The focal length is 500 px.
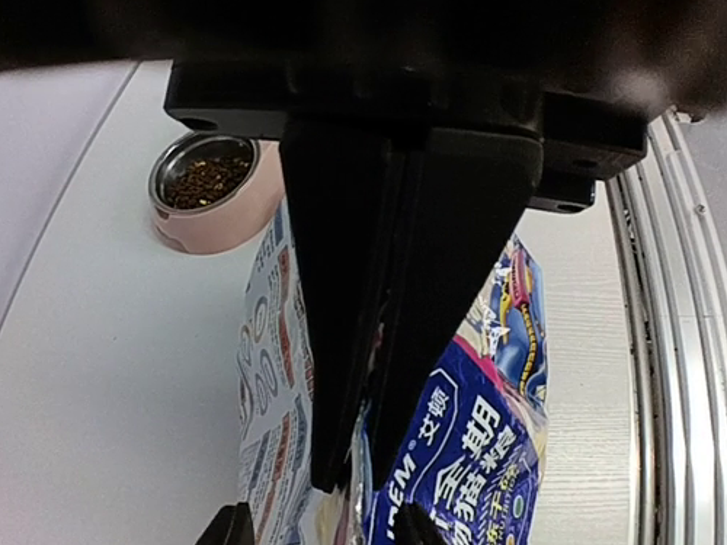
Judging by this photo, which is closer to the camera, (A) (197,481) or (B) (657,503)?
(B) (657,503)

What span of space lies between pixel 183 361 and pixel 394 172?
0.42 meters

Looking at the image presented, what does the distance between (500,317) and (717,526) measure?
288 millimetres

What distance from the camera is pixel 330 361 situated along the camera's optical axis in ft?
0.31

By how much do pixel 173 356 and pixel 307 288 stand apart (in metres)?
0.41

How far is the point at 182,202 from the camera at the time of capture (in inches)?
20.03

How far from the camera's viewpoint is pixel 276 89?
0.279 feet

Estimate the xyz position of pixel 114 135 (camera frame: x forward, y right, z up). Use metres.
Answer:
(0.661, -0.374, 0.208)

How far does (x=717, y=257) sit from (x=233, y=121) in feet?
1.65

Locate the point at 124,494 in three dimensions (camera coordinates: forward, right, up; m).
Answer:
(0.390, -0.218, -0.209)

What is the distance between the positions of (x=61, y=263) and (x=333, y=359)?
0.59 meters

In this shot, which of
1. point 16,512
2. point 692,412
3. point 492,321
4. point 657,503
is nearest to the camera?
point 492,321

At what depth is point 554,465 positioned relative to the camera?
361mm

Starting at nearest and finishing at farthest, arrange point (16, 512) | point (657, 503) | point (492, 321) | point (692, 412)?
point (492, 321)
point (657, 503)
point (692, 412)
point (16, 512)

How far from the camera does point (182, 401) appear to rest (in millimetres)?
433

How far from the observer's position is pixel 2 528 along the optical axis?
37.6cm

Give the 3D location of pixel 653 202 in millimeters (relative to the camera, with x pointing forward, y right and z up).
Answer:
(459, 308, 72)

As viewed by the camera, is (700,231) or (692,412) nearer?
(692,412)

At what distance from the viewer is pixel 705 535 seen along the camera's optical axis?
29.6 centimetres

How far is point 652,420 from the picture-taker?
362 millimetres

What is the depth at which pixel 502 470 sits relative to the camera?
0.19 metres

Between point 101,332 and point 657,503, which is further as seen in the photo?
point 101,332

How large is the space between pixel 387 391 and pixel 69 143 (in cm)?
74.6
